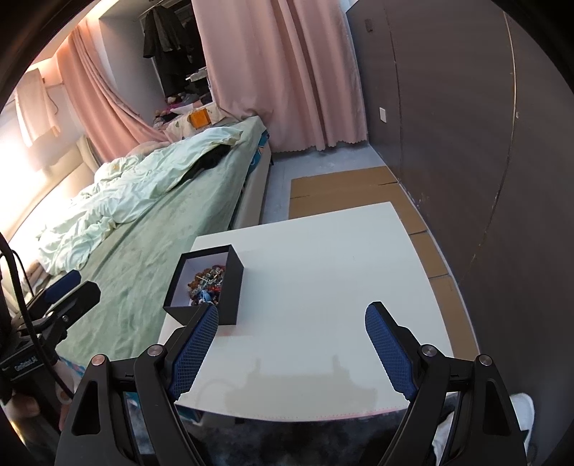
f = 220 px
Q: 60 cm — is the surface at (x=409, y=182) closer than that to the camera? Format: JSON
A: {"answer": false}
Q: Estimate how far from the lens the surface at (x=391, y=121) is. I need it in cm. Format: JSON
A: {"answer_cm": 104.7}
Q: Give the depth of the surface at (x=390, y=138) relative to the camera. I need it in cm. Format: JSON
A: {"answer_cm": 114.8}
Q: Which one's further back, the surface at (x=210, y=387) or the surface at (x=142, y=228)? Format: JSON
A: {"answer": "surface at (x=142, y=228)"}
